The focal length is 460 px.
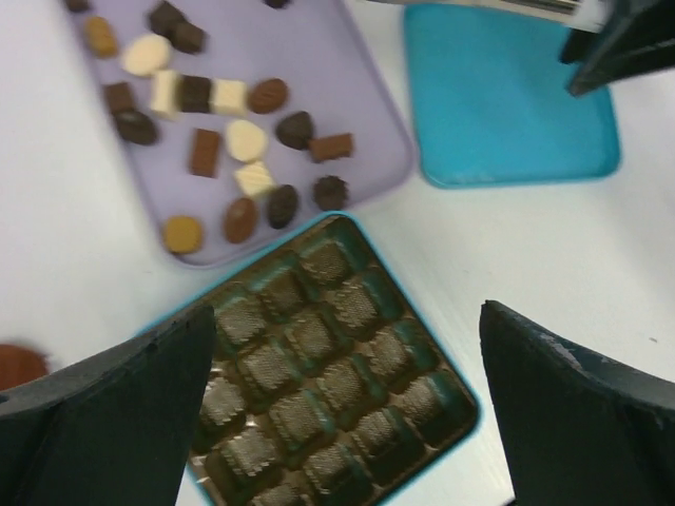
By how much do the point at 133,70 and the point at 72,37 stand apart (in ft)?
0.227

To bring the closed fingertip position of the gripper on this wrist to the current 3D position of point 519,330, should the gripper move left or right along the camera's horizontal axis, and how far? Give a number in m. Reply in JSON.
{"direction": "right", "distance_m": 0.043}

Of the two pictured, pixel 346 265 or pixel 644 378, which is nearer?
pixel 644 378

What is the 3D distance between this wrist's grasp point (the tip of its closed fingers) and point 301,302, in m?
0.194

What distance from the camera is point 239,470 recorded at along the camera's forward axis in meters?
0.325

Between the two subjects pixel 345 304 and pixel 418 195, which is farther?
pixel 418 195

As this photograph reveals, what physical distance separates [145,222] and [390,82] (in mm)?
237

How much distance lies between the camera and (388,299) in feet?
1.073

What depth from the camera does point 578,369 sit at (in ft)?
0.286

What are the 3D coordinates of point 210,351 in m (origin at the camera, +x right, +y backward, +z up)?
(-0.040, -0.143, -0.031)

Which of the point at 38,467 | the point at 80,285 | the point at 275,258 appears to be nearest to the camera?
the point at 38,467

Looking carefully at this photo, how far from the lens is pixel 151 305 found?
0.353 metres

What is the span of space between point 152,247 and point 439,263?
23.0 centimetres

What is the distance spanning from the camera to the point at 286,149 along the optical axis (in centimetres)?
37.8

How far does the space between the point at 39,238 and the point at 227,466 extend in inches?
8.76

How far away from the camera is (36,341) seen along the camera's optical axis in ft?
1.118

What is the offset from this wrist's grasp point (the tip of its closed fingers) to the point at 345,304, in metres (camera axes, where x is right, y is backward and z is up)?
(0.003, -0.192, -0.019)

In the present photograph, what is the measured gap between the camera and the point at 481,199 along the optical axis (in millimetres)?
388

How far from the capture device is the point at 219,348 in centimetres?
33.4

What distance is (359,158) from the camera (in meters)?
0.383

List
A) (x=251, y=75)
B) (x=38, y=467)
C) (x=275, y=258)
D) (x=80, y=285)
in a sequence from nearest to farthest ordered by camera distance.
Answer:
(x=38, y=467), (x=275, y=258), (x=80, y=285), (x=251, y=75)

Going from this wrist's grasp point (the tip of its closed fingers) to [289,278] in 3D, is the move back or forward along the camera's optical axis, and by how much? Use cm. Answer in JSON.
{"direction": "forward", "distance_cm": 19.0}

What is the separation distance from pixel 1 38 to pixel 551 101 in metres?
0.470

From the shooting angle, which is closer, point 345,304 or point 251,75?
point 345,304

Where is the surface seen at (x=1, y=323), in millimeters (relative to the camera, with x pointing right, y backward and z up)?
(-248, -341, -52)

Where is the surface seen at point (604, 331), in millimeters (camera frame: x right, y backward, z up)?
(227, -378, -67)

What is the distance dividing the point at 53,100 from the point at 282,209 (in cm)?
20.6
